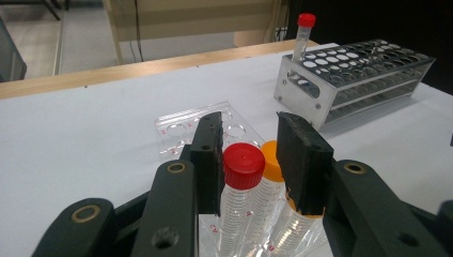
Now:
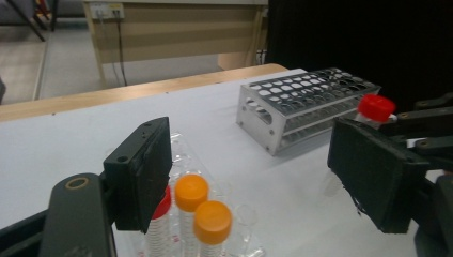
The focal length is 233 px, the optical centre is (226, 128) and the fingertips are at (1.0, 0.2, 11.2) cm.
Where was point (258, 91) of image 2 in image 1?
[302, 62]
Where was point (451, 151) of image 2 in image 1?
out of view
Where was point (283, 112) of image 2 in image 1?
[334, 84]
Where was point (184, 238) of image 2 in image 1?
[255, 211]
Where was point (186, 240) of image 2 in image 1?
[257, 213]
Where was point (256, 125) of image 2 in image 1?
[299, 99]
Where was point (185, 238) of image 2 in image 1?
[256, 211]
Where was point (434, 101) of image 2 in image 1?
out of view
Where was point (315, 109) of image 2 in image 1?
[367, 82]
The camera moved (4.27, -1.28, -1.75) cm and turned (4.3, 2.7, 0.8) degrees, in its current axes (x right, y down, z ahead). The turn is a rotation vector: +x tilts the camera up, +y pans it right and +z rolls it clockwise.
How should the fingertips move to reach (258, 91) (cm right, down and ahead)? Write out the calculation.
Match in image 1: (302, 62)
Lens distortion: small
Without the rotation = (302, 62) rotated by (-4.3, -2.7, -0.8) degrees = (288, 80)
Disparity in x = 288 − 258 = 30 px
Pixels from centre = 288 − 226 = 62 px
Depth = (focal length × move right − pixels from centre × move ahead) / disparity = (233 × 4.27 − 62 × (-1.75)) / 30 = (994.91 − (-108.5)) / 30 = 1103.41 / 30 = 36.8 cm
Right of the camera = (x − centre x) × depth / focal length = (258 − 226) × 36.8 / 233 = 5.1 cm
Down from the camera = (y − centre y) × depth / focal length = (91 − 128) × 36.8 / 233 = -5.8 cm
From the fingertips = (right, down, depth) − fingertips = (5.1, -5.8, 36.8) − (1.0, 0.2, 11.2) = (4.1, -6.0, 25.6) cm
If I closed now, would that point be between the fingertips? no
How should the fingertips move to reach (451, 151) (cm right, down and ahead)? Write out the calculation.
Match in image 1: out of view, so can't triangulate
Depth by eye ≈ 14.4 cm
Right of the camera ≈ 14.1 cm
Down from the camera ≈ 1.4 cm
From the fingertips = (right, down, depth) − fingertips = (14.1, 1.4, 14.4) − (1.0, 0.2, 11.2) = (13.1, 1.2, 3.2) cm
If I closed now, would that point be between the fingertips? no
